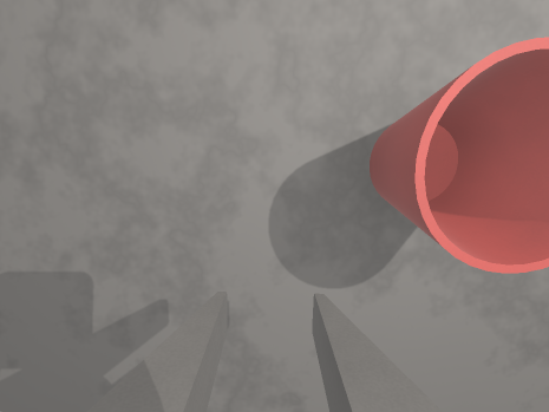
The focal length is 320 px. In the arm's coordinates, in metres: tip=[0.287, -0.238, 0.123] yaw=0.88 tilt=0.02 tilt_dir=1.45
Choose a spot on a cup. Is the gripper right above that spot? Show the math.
Cup: pixel (518, 155)
Going straight down, the gripper lands at: (268, 255)
Gap right in the picture ≈ 0.106 m
Gap up in the picture ≈ 0.057 m
Picture right, in the arm's axes = (cos(yaw), sin(yaw)) = (cos(0.88), sin(0.88)) = (0.637, 0.771)
Picture up, in the arm's axes = (-sin(yaw), cos(yaw)) = (-0.771, 0.637)
Move = gap right × picture right + gap up × picture up = 0.106 × (0.637, 0.771) + 0.057 × (-0.771, 0.637) = (0.024, 0.118) m
Goal = tip + move = (0.287, -0.238) + (0.024, 0.118) = (0.311, -0.120) m
Distance to move = √(0.024² + 0.118²) = 0.120 m
Lined up (within 0.02 m)? 0.120 ≥ 0.02, so no
